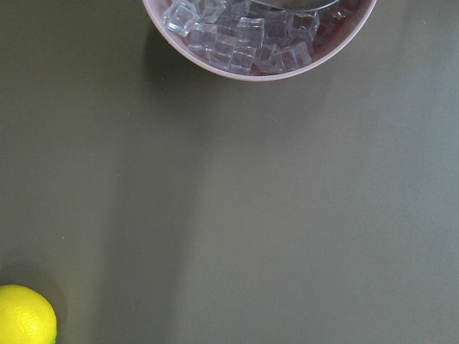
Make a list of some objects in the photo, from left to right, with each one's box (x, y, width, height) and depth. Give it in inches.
1. yellow lemon: [0, 285, 57, 59], 13.3 in
2. pink bowl: [143, 0, 234, 81], 11.1 in
3. clear ice cube: [164, 0, 35, 37], 11.7 in
4. clear ice cube: [188, 23, 29, 29], 12.2 in
5. clear ice cube: [209, 34, 28, 36], 12.3 in
6. clear ice cube: [216, 16, 22, 21], 12.1 in
7. clear ice cube: [230, 47, 26, 28], 12.3 in
8. clear ice cube: [237, 17, 28, 31], 12.0 in
9. clear ice cube: [254, 44, 28, 30], 12.1 in
10. clear ice cube: [264, 11, 23, 34], 11.8 in
11. clear ice cube: [274, 42, 38, 30], 11.7 in
12. clear ice cube: [288, 11, 32, 31], 11.6 in

